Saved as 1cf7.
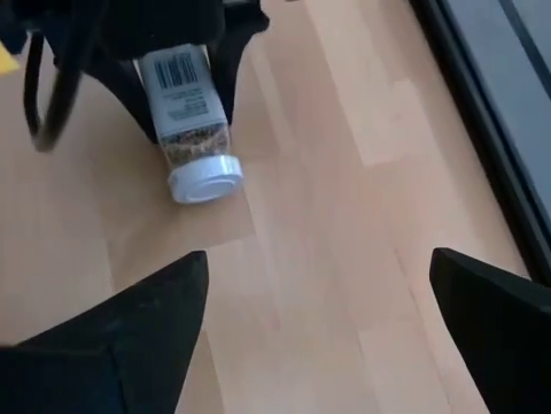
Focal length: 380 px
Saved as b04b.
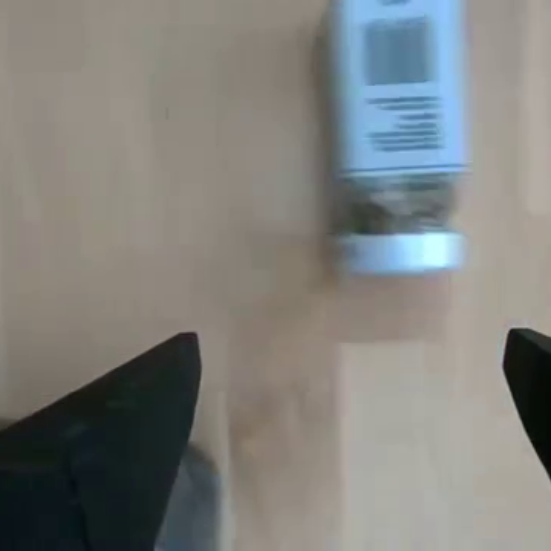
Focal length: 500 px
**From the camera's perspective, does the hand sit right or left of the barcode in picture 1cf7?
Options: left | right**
right

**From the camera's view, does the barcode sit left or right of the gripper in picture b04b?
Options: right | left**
right

